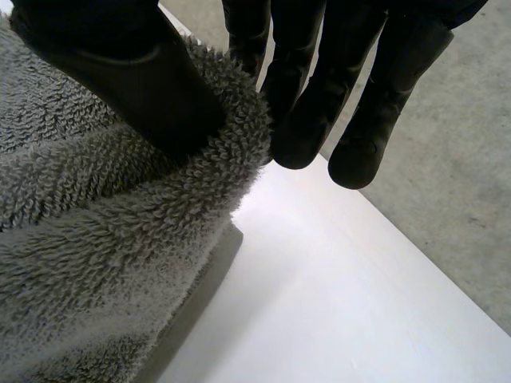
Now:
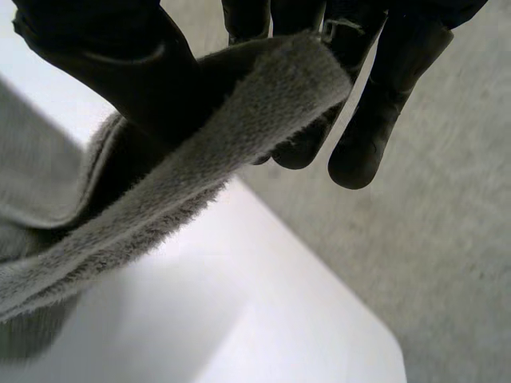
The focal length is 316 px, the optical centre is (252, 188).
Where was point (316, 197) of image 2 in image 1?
[425, 185]
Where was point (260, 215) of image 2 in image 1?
[356, 205]
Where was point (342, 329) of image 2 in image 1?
[457, 345]
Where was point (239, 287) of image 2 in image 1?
[335, 293]
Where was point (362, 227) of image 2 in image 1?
[486, 222]
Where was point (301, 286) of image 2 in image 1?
[406, 290]
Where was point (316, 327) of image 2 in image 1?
[426, 341]
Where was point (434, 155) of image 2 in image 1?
out of view
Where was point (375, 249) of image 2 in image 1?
[504, 249]
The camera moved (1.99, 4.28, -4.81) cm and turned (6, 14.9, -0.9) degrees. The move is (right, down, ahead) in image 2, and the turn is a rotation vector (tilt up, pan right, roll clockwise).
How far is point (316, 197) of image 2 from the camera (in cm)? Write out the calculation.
In image 1: (425, 185)
Lens distortion: small
Without the rotation = (425, 185) rotated by (-6, -14.9, 0.9) degrees = (330, 219)
Disparity in y = 219 - 197 = 22 px
Pixels from centre = 219 - 188 = 31 px
Depth = (focal length * move down - pixels from centre * move ahead) / disparity = (316 * 4.28 - 31 * (-4.81)) / 22 = (1352.48 - (-149.11)) / 22 = 1501.59 / 22 = 68.3 cm
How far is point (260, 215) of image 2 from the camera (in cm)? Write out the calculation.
In image 1: (356, 205)
Lens distortion: small
Without the rotation = (356, 205) rotated by (-6, -14.9, 0.9) degrees = (270, 238)
Disparity in y = 238 - 215 = 23 px
Pixels from centre = 238 - 188 = 50 px
Depth = (focal length * move down - pixels from centre * move ahead) / disparity = (316 * 4.28 - 50 * (-4.81)) / 23 = (1352.48 - (-240.5)) / 23 = 1592.98 / 23 = 69.3 cm
